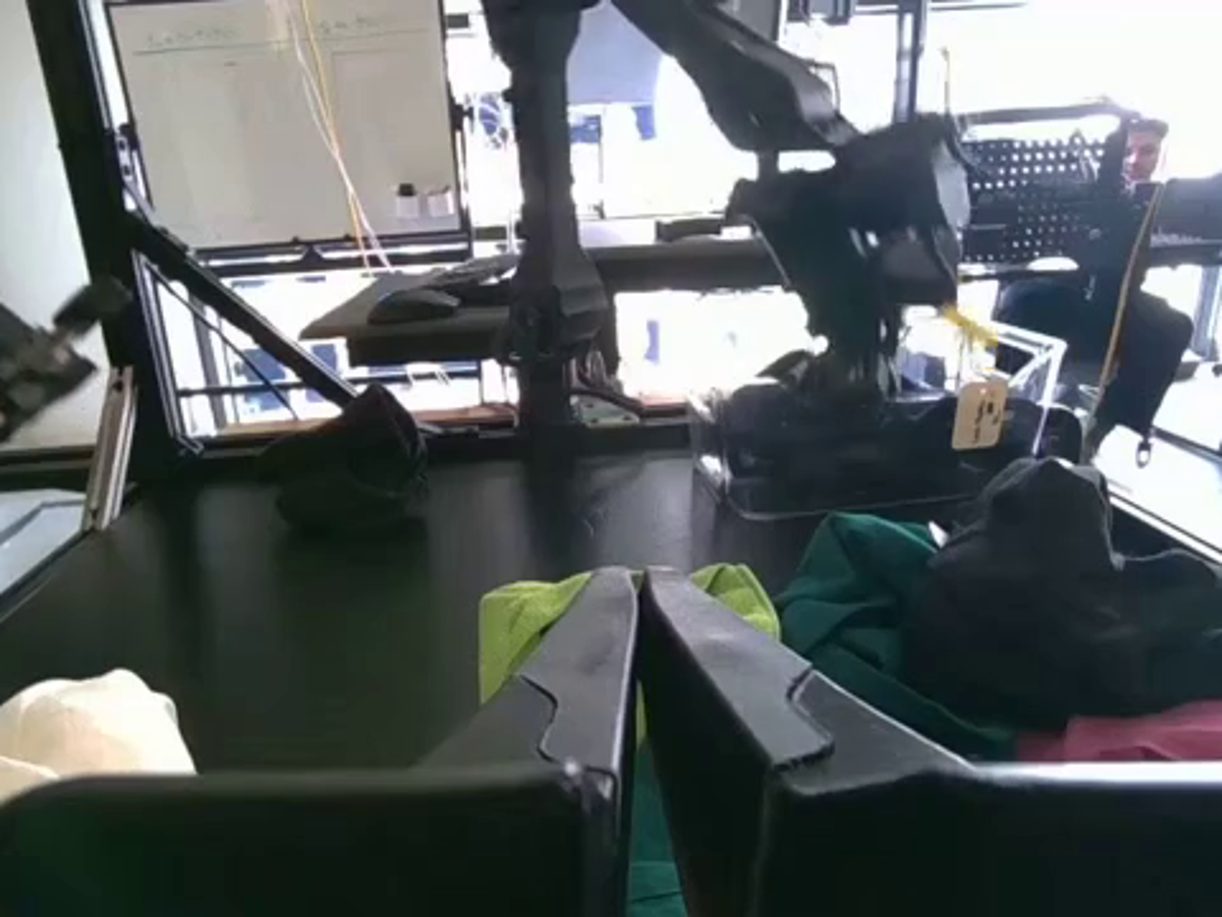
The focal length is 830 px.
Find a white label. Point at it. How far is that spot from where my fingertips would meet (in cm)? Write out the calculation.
Where the fingertips would meet: pixel (645, 601), depth ≈ 10.9 cm
White label: pixel (983, 398), depth ≈ 56.1 cm
Forward = object depth - fingertip depth = 56.1 - 10.9 = 45.2 cm
Right of the fingertips ≈ 27.4 cm
Down from the fingertips ≈ -6.1 cm
Straight-line distance = √(forward² + right² + down²) = √(45.2² + 27.4² + (-6.1)²) = 53.2 cm
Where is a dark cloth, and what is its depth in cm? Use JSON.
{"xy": [1055, 632], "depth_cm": 32.2}
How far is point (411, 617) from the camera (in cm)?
48.3
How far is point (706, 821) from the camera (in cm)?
7.4
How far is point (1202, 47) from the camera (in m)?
3.209
